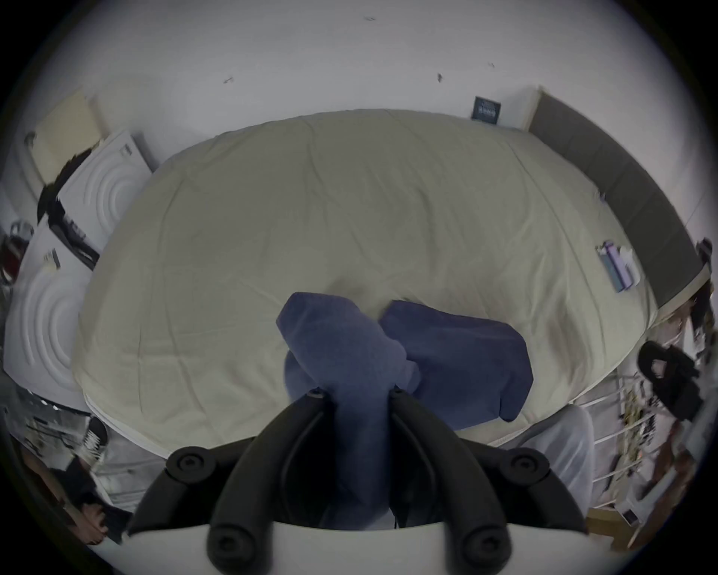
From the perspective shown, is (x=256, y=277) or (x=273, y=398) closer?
(x=273, y=398)

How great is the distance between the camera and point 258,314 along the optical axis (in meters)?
0.266

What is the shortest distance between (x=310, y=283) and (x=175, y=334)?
24.3 centimetres

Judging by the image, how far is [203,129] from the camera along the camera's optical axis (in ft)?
2.249

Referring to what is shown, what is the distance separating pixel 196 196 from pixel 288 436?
627 mm

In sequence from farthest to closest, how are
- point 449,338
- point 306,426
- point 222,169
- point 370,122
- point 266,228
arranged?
point 370,122, point 222,169, point 266,228, point 449,338, point 306,426

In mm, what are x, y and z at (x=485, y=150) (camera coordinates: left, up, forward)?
(-388, 425, 489)

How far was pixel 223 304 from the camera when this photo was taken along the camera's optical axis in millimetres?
275

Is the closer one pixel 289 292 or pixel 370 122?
pixel 289 292

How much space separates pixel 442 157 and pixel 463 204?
19.5 cm

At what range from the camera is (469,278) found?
0.283 meters

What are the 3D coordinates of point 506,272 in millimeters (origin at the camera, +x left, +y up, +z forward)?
(-234, 26, 287)

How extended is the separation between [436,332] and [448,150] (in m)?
0.520

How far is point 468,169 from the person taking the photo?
422 millimetres

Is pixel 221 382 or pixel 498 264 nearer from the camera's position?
pixel 221 382

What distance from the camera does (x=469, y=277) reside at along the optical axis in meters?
0.284

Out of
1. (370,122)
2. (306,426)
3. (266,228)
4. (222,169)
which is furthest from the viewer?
(370,122)

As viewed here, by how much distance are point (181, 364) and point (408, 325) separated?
0.329 m

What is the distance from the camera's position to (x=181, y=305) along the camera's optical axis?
277 mm

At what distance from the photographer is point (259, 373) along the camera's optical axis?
0.750 ft

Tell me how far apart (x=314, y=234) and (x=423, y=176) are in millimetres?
268

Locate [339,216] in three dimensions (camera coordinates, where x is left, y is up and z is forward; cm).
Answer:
(3.4, 12.2, 34.5)

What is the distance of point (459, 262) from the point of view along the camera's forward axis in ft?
0.969
